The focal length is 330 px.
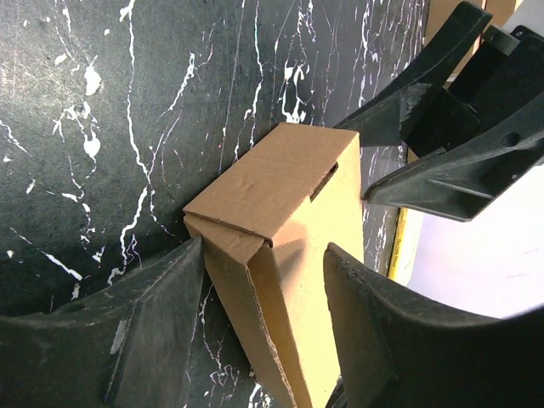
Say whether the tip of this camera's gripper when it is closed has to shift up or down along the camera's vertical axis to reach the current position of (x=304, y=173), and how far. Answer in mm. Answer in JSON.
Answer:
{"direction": "up", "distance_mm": 34}

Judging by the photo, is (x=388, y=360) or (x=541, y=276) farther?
(x=541, y=276)

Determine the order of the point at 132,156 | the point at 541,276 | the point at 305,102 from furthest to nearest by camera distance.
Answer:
the point at 541,276 > the point at 305,102 > the point at 132,156

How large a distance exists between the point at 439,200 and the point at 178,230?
16.6 centimetres

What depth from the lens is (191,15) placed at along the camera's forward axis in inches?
5.49

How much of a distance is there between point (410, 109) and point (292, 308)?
16.1cm

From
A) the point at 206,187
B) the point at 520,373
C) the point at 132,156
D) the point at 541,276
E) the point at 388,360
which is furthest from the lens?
the point at 541,276

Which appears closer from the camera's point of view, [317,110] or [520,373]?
[520,373]

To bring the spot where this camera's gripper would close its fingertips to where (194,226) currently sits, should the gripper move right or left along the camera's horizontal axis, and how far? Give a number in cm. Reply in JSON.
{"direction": "left", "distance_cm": 3.1}

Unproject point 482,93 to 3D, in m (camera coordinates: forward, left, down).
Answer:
(0.215, -0.141, -0.074)

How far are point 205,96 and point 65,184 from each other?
7.3cm

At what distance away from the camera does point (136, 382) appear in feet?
0.24

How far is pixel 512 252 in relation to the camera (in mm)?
626

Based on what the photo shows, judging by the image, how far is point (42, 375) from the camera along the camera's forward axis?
47mm

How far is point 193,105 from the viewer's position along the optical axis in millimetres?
151

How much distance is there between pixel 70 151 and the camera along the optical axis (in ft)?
0.37

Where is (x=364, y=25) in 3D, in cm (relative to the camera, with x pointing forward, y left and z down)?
(28.1, -8.4, -15.3)

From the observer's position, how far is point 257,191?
0.510 feet

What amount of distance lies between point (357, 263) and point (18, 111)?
115mm

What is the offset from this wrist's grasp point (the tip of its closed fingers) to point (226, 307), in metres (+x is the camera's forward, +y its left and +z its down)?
(0.035, 0.020, 0.037)

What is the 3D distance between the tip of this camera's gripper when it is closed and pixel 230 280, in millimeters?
20

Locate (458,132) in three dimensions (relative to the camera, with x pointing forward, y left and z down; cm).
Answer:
(22.5, -13.1, -5.1)

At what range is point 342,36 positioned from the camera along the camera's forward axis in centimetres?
25.3

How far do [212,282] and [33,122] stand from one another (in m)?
0.11

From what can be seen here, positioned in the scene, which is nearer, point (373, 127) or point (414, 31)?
point (373, 127)

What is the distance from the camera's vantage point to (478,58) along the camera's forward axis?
21.6 centimetres

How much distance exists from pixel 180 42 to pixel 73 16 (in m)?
0.04
